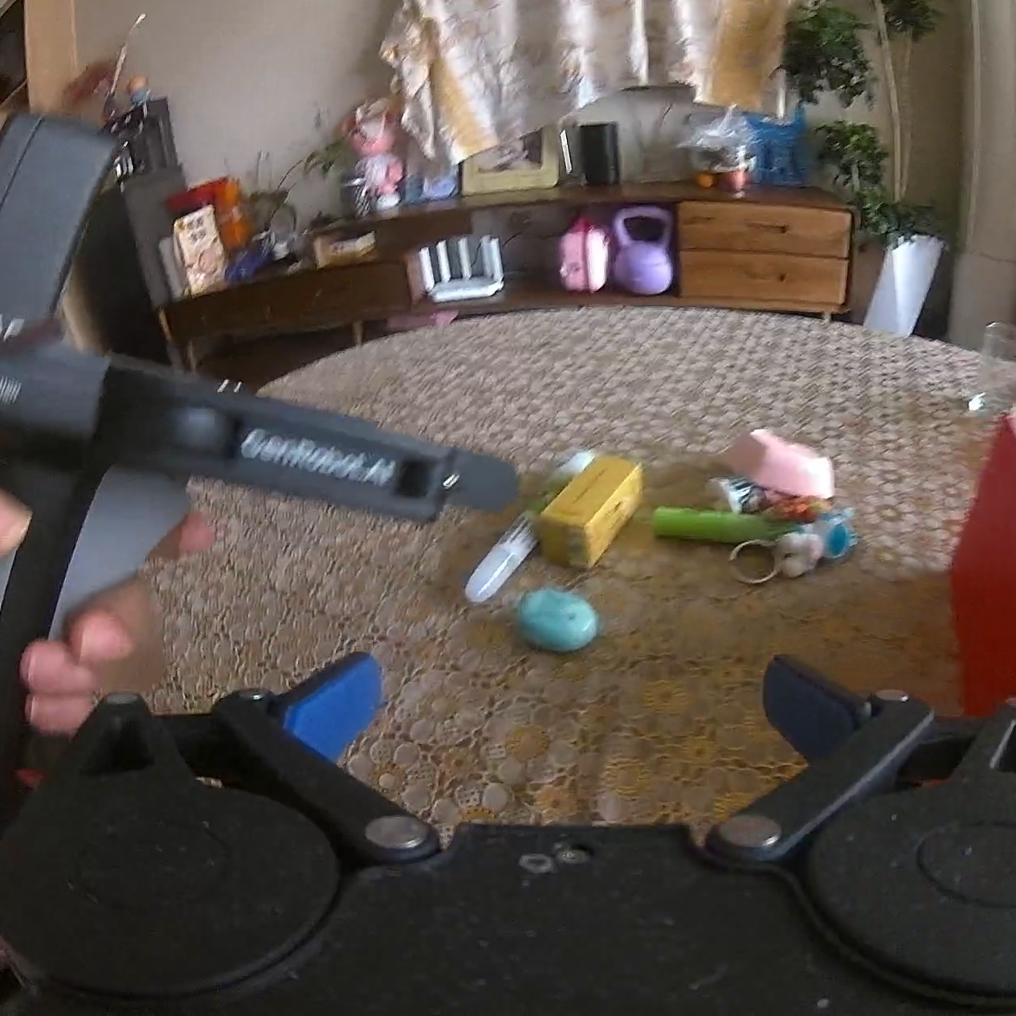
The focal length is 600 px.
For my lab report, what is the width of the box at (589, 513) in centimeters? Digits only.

4.0

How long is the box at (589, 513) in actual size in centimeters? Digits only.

7.6

